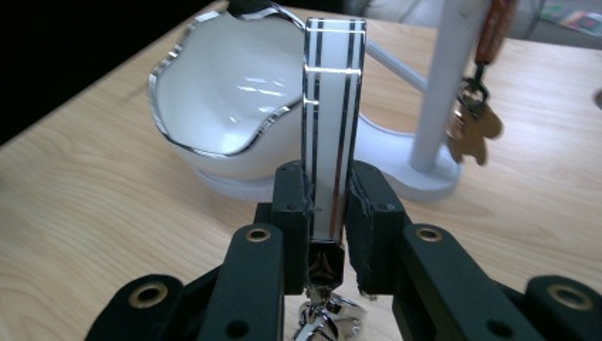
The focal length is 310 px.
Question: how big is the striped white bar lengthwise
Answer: 61 mm

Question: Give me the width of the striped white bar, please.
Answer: 15 mm

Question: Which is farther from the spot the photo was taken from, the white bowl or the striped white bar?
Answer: The white bowl

